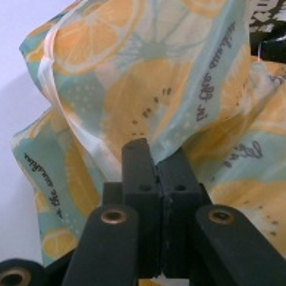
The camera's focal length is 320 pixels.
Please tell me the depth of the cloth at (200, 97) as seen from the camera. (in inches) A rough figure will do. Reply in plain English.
Roughly 4 inches from the viewpoint.
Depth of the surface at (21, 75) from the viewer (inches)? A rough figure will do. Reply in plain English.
Looks like 10 inches.
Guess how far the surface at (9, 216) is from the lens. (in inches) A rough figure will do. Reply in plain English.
Roughly 7 inches from the viewpoint.
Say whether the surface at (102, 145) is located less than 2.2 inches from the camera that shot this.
No.
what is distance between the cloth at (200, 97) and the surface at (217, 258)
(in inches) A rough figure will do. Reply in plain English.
~2 inches
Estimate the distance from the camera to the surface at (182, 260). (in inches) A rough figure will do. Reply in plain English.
Around 3 inches.
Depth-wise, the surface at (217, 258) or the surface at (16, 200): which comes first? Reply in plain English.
The surface at (217, 258) sits closer.
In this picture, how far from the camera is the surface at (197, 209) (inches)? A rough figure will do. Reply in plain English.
Approximately 3 inches.
